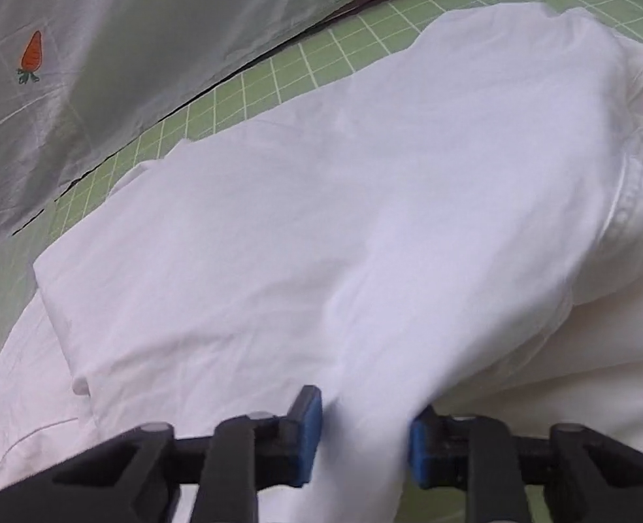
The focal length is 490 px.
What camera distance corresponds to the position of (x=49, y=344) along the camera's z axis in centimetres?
32.5

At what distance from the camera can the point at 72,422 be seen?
28.7cm

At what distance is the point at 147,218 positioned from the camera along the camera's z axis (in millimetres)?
239

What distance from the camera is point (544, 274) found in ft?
0.388

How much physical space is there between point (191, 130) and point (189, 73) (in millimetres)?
84

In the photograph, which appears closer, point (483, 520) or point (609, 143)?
point (483, 520)

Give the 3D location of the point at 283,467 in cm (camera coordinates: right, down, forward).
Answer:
(-0.8, 4.1, 9.3)

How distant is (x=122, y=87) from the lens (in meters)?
0.538

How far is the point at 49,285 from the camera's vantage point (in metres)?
0.238

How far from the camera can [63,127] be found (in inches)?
21.91

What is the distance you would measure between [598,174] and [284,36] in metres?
0.468

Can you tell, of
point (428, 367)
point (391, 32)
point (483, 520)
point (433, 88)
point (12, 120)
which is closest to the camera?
point (483, 520)

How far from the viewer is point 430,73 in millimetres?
246

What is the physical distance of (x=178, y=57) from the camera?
1.725 feet

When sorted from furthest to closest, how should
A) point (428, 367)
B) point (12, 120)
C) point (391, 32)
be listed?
1. point (12, 120)
2. point (391, 32)
3. point (428, 367)

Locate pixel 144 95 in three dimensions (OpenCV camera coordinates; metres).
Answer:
(-0.221, -0.204, 0.553)

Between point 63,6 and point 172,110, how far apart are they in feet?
0.642

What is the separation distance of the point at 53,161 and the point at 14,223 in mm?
132

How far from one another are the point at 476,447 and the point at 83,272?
0.711 ft

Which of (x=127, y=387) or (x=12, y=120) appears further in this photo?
(x=12, y=120)

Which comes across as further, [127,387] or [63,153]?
[63,153]

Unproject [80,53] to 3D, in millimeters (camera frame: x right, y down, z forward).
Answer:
(-293, -248, 497)

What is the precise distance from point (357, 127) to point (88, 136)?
468mm
